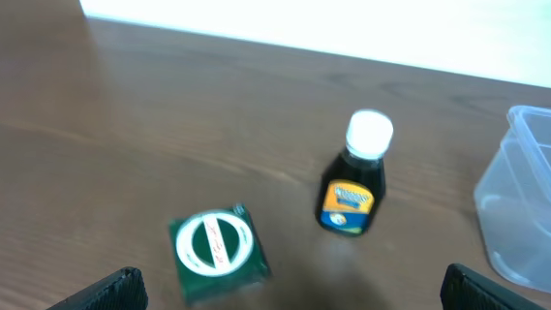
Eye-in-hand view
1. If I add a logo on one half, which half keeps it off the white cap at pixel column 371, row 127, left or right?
left
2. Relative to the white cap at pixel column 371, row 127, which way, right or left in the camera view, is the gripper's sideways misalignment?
left
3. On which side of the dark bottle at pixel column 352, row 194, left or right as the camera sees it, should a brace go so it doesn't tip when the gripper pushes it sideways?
right
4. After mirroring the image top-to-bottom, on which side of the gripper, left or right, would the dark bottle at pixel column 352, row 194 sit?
right
